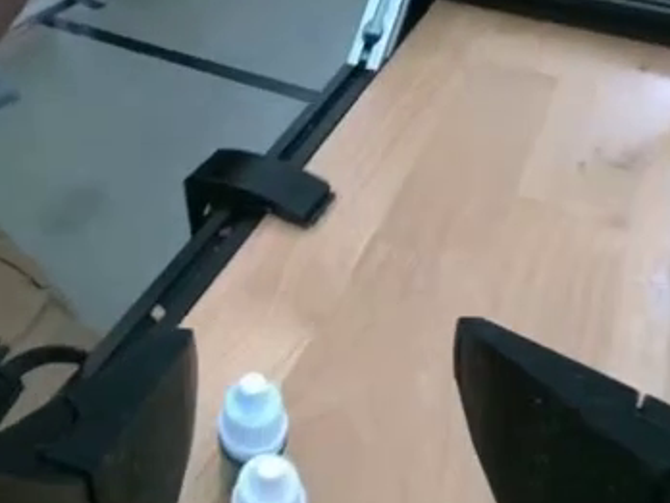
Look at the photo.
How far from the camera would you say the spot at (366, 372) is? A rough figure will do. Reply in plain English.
The scene depth at the spot at (366, 372) is 211mm.
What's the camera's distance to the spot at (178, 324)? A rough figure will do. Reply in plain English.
The spot at (178, 324) appears at a camera distance of 220mm.
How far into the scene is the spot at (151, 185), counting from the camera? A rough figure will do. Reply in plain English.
The estimated depth of the spot at (151, 185) from the camera is 1501mm.
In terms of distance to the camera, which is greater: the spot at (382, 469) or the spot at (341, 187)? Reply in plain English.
In this photo, of the spot at (382, 469) and the spot at (341, 187), the more distant one is the spot at (341, 187).
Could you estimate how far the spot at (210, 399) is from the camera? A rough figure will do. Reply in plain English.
Along the camera's viewing axis, the spot at (210, 399) is 199mm out.
